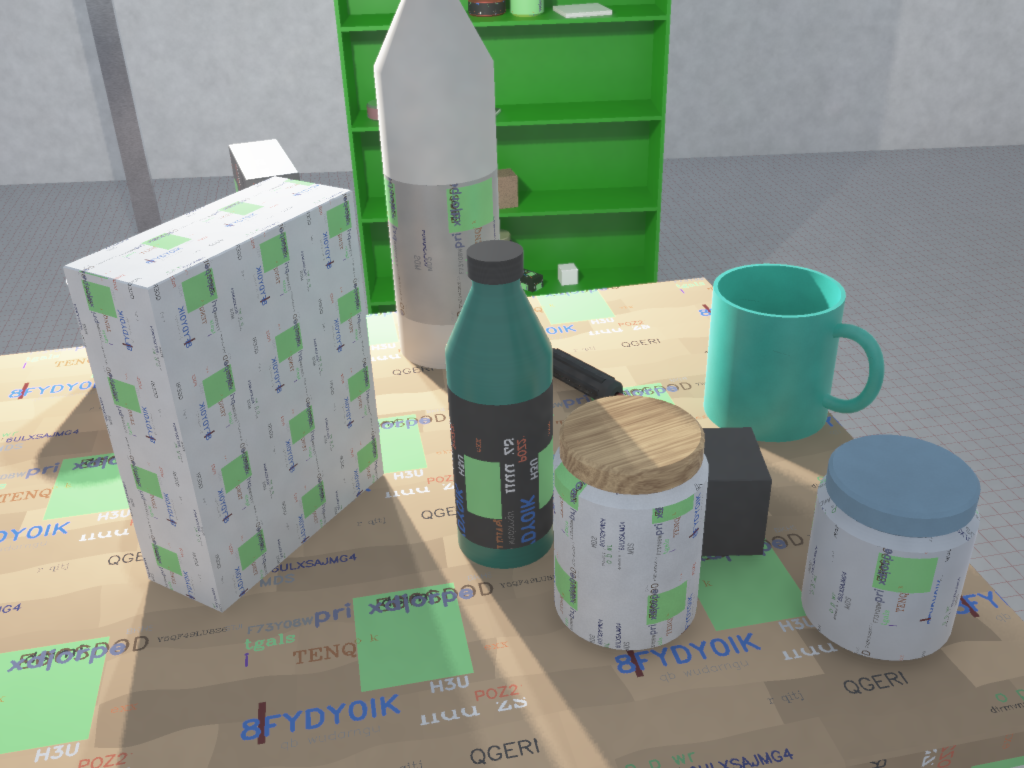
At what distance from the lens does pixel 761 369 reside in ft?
2.210

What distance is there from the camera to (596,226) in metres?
2.563

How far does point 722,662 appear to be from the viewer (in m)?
0.521

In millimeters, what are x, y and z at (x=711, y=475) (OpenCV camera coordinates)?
(115, 53, 571)

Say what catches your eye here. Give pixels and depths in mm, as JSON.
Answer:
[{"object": "mug", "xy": [780, 352], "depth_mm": 664}, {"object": "box", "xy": [234, 380], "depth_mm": 527}]

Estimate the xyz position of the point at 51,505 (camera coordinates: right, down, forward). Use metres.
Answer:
(-0.307, 0.081, 0.658)

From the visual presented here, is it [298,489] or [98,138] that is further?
[98,138]

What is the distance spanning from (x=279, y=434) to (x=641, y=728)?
0.257 m

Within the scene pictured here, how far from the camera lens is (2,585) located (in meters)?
0.589

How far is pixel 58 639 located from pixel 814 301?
21.33 inches

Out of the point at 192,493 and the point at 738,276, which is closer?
the point at 192,493

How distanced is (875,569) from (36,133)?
4247 mm

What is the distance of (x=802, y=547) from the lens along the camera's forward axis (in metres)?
0.600

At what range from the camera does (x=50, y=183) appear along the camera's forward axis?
13.463 feet

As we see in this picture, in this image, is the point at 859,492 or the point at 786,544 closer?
the point at 859,492

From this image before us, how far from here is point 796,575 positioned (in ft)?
1.896

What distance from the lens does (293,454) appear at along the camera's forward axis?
58.6 centimetres

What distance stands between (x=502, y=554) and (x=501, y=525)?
22 millimetres
